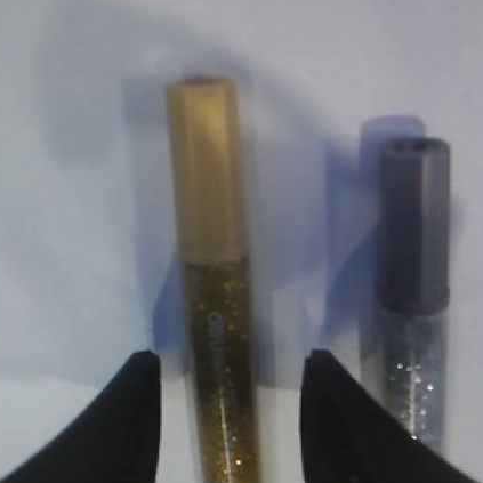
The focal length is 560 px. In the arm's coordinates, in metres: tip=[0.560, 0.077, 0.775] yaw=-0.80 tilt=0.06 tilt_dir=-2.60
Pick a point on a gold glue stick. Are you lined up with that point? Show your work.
Gold glue stick: pixel (216, 329)
Going straight down, the gripper lands at: (232, 390)
Offset right in the image ≈ -0.003 m
Offset up in the image ≈ 0.018 m
Image right, in the arm's axes = (cos(yaw), sin(yaw)) = (cos(-0.80), sin(-0.80)) = (0.697, -0.717)
Image up, in the arm's axes = (-sin(yaw), cos(yaw)) = (0.717, 0.697)
Move = offset right × image right + offset up × image up = -0.003 × (0.697, -0.717) + 0.018 × (0.717, 0.697) = (0.011, 0.015) m
New position = tip + move = (0.560, 0.077) + (0.011, 0.015) = (0.571, 0.092) m
Length of the move = √(0.011² + 0.015²) = 0.019 m
Lined up (within 0.02 m)? 0.019 < 0.02, so yes
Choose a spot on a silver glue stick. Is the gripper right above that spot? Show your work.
Silver glue stick: pixel (413, 274)
Going straight down, the gripper lands at: (232, 390)
Offset right in the image ≈ 0.034 m
Offset up in the image ≈ 0.029 m
Image right, in the arm's axes = (cos(yaw), sin(yaw)) = (cos(-0.80), sin(-0.80)) = (0.697, -0.717)
Image up, in the arm's axes = (-sin(yaw), cos(yaw)) = (0.717, 0.697)
Move = offset right × image right + offset up × image up = 0.034 × (0.697, -0.717) + 0.029 × (0.717, 0.697) = (0.044, -0.004) m
New position = tip + move = (0.560, 0.077) + (0.044, -0.004) = (0.604, 0.073) m
Length of the move = √(0.044² + (-0.004)²) = 0.044 m
Lined up (within 0.02 m)? 0.044 ≥ 0.02, so no
